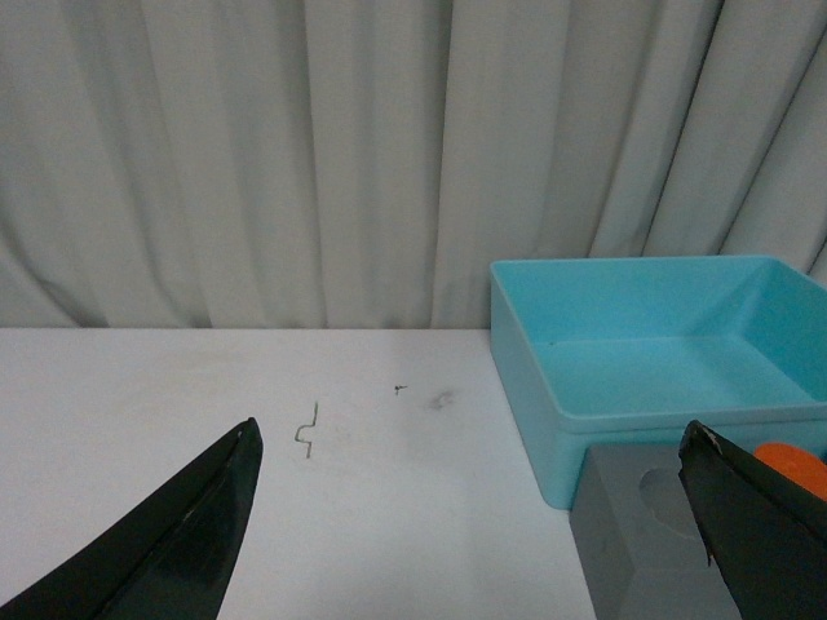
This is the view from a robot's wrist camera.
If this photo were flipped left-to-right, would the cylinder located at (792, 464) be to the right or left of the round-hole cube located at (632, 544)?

left

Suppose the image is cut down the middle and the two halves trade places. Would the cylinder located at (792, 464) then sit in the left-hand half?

yes

